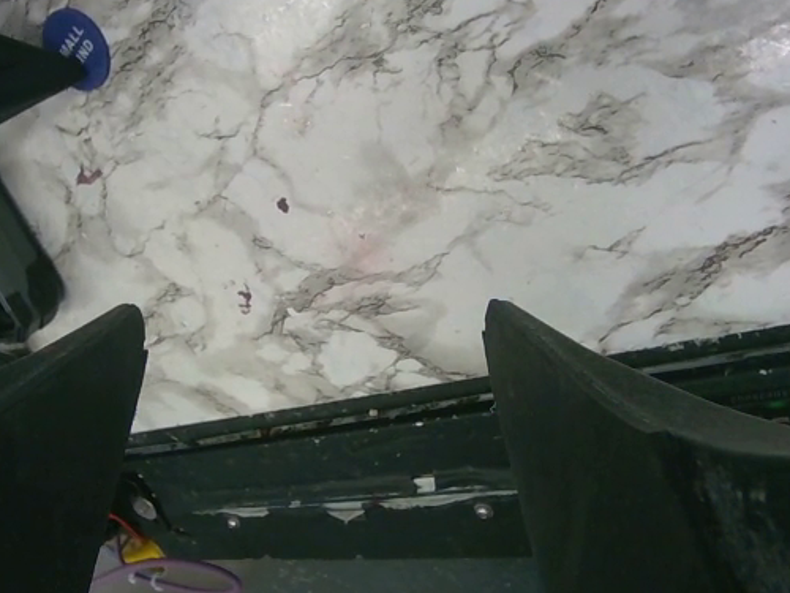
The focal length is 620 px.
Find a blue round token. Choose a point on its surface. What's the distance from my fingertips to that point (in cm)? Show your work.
Where the fingertips would meet: pixel (313, 315), depth: about 14.9 cm
Blue round token: pixel (71, 35), depth: about 35.8 cm
Forward = object depth - fingertip depth = 35.8 - 14.9 = 20.9 cm
Right of the fingertips: about -14.9 cm
Down from the fingertips: about -13.5 cm
Distance = sqrt(forward^2 + right^2 + down^2) = sqrt(20.9^2 + (-14.9)^2 + (-13.5)^2) = 29.0 cm
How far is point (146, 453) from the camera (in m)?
0.56
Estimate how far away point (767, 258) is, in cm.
27.0
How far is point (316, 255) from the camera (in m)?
0.37
